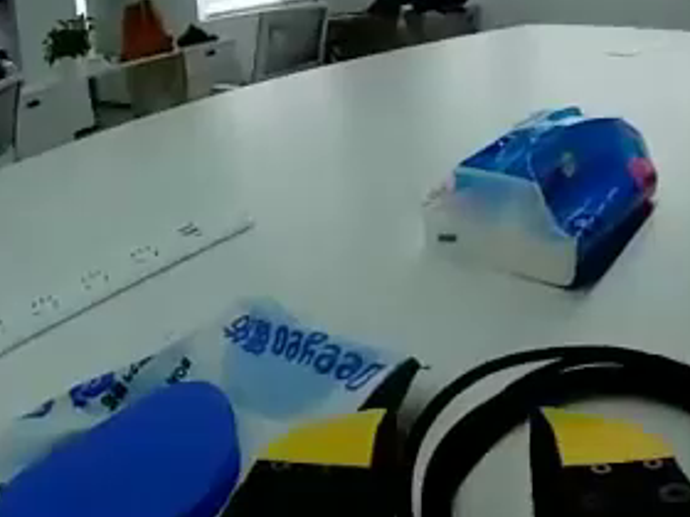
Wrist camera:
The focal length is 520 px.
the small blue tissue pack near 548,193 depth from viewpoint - 10 inches
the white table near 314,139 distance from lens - 23 inches
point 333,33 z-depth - 95 inches
